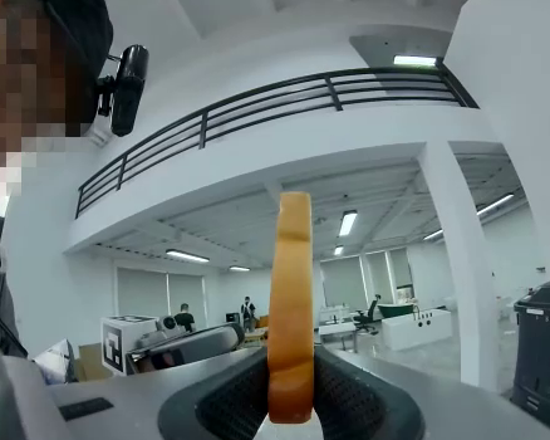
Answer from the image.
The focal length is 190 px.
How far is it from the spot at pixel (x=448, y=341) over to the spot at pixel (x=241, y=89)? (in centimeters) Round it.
599 cm

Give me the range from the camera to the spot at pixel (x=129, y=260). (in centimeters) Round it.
396 cm

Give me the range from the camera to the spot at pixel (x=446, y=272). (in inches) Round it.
206 in

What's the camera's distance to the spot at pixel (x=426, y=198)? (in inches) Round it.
119 in

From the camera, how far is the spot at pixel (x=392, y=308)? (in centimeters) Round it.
514 cm

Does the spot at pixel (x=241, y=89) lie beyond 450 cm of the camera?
no

